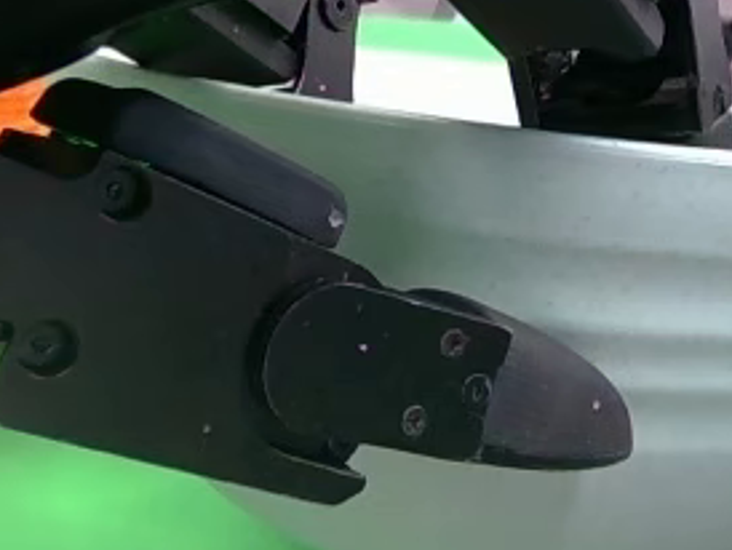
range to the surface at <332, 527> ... 17.9 cm
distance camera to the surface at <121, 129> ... 11.5 cm
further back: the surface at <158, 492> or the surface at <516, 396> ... The surface at <158, 492>
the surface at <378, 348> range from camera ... 12.8 cm
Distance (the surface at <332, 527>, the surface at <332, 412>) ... 5.9 cm
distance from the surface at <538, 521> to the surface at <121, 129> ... 9.4 cm
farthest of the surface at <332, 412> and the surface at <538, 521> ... The surface at <538, 521>
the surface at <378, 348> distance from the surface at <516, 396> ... 2.4 cm
